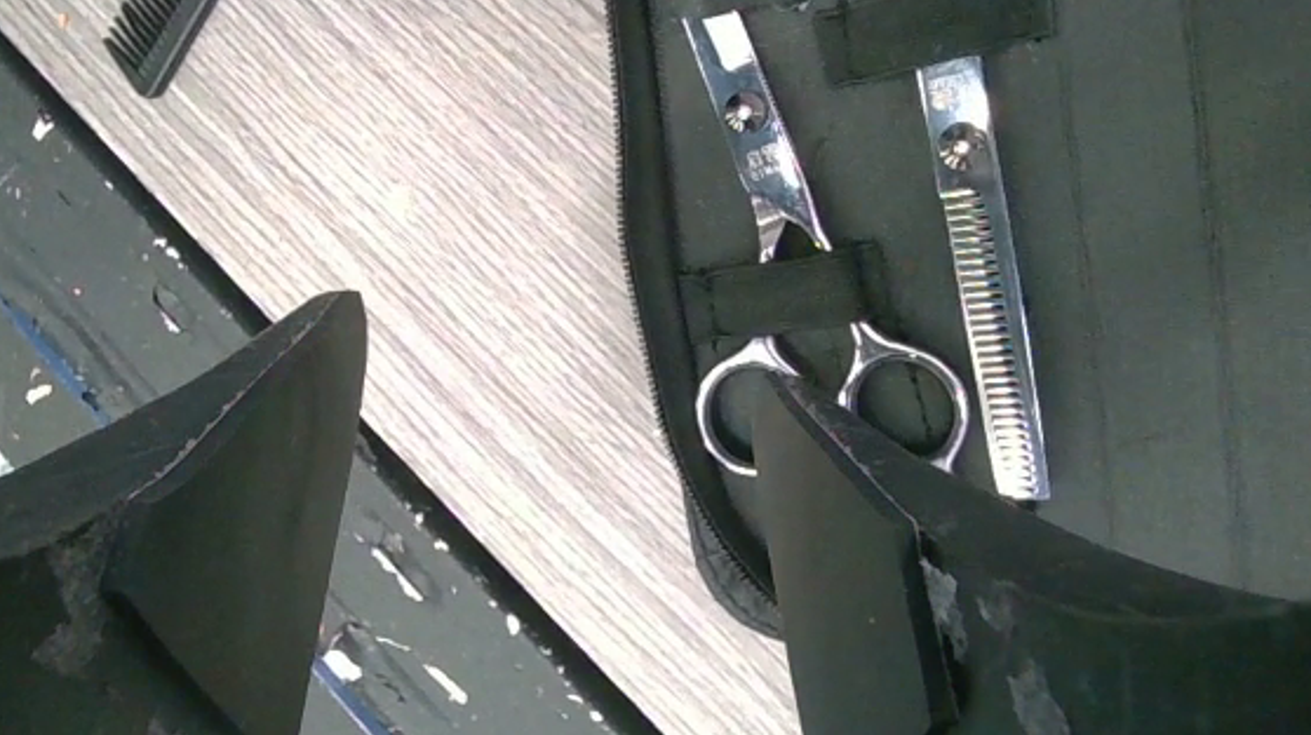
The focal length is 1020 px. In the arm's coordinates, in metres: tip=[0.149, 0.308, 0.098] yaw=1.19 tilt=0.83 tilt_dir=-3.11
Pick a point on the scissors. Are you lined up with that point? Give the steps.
Scissors: pixel (724, 50)
Where the gripper would land if lowered straight down: (692, 312)
Error right in the picture ≈ 0.006 m
Error up in the picture ≈ 0.054 m
Picture right, in the arm's axes = (cos(yaw), sin(yaw)) = (cos(1.19), sin(1.19)) = (0.372, 0.928)
Picture up, in the arm's axes = (-sin(yaw), cos(yaw)) = (-0.928, 0.372)
Move = error right * picture right + error up * picture up = 0.006 * (0.372, 0.928) + 0.054 * (-0.928, 0.372) = (-0.048, 0.026) m
Goal = tip + move = (0.149, 0.308) + (-0.048, 0.026) = (0.101, 0.334) m
Length of the move = sqrt((-0.048)^2 + 0.026^2) = 0.055 m
Lined up (within 0.02 m)? 0.055 >= 0.02, so no
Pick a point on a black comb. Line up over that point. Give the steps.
Black comb: pixel (149, 62)
Where the gripper would land if lowered straight down: (692, 312)
Error right in the picture ≈ -0.154 m
Error up in the picture ≈ 0.057 m
Picture right, in the arm's axes = (cos(yaw), sin(yaw)) = (cos(1.19), sin(1.19)) = (0.372, 0.928)
Picture up, in the arm's axes = (-sin(yaw), cos(yaw)) = (-0.928, 0.372)
Move = error right * picture right + error up * picture up = -0.154 * (0.372, 0.928) + 0.057 * (-0.928, 0.372) = (-0.110, -0.122) m
Goal = tip + move = (0.149, 0.308) + (-0.110, -0.122) = (0.039, 0.186) m
Length of the move = sqrt((-0.110)^2 + (-0.122)^2) = 0.164 m
Lined up to begin with (within 0.02 m)? 0.164 >= 0.02, so no
